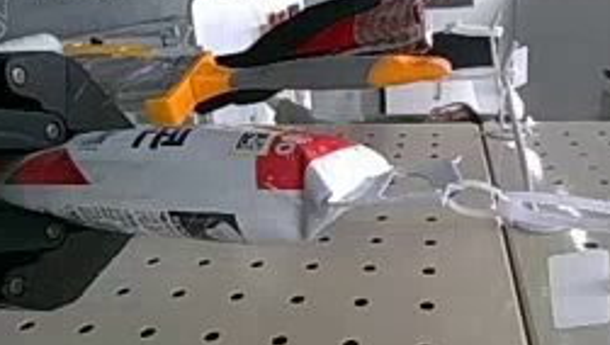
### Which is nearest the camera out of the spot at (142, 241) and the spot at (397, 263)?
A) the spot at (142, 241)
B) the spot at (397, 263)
B)

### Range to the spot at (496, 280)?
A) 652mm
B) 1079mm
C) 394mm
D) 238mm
D)

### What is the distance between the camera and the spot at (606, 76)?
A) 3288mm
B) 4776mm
A)

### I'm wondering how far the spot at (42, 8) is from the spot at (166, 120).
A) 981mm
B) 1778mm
B)

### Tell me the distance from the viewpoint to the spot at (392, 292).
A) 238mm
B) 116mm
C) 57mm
A)

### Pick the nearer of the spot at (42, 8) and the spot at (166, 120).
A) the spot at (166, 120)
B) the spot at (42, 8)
A)

